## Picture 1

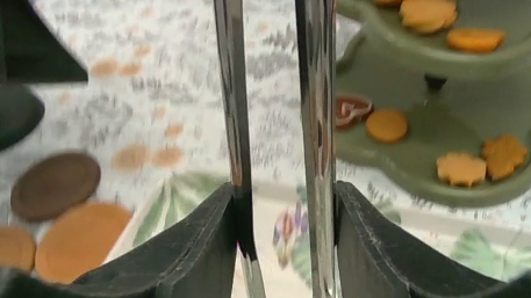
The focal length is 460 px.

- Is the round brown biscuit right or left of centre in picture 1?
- left
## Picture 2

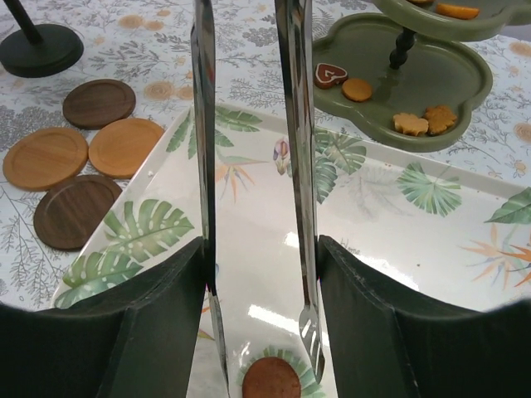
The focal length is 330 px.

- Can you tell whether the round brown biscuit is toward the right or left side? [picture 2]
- right
